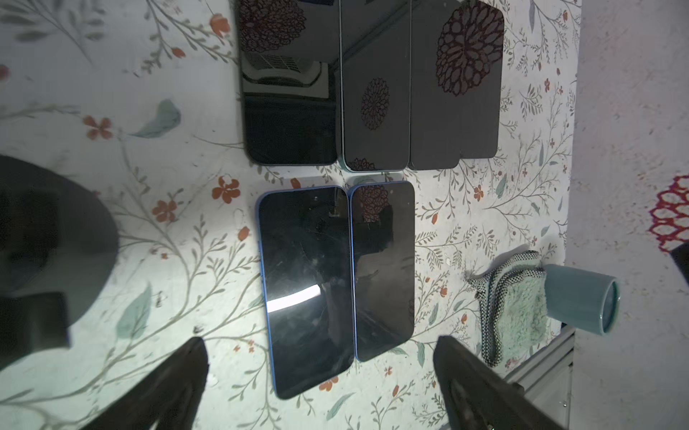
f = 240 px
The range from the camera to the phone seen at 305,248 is 17.9 centimetres.
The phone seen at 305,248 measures 7.1 centimetres across.
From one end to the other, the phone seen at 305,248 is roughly 14.7 centimetres.
